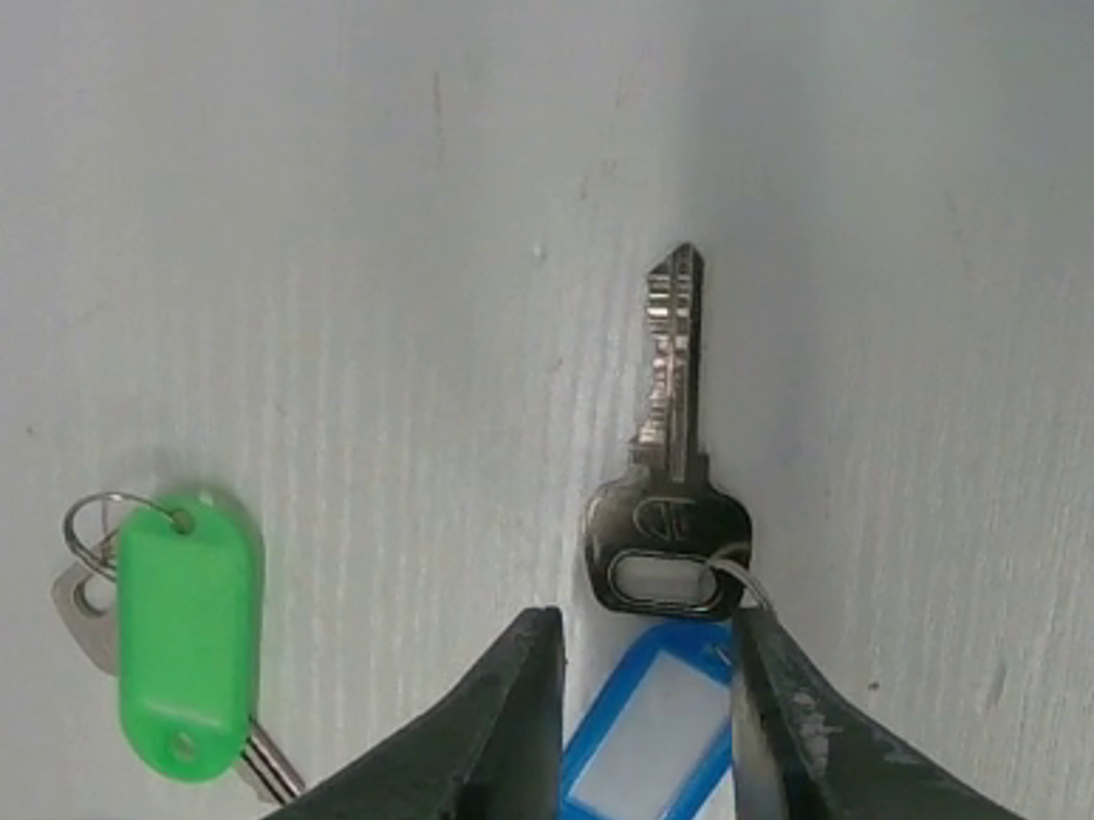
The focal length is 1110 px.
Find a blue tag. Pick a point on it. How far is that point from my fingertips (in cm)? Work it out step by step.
Where the fingertips would meet: at (641, 630), depth ≈ 14.9 cm
Blue tag: at (645, 759), depth ≈ 16.6 cm
Forward = object depth − fingertip depth = 16.6 − 14.9 = 1.7 cm
Right of the fingertips ≈ 0.0 cm
Down from the fingertips ≈ 2.2 cm
Straight-line distance = √(forward² + right² + down²) = √(1.7² + 0.0² + 2.2²) = 2.8 cm
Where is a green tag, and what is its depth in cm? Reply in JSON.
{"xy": [185, 586], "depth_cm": 17.0}
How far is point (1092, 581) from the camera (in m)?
0.15
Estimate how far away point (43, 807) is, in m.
0.19
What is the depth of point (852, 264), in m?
0.14
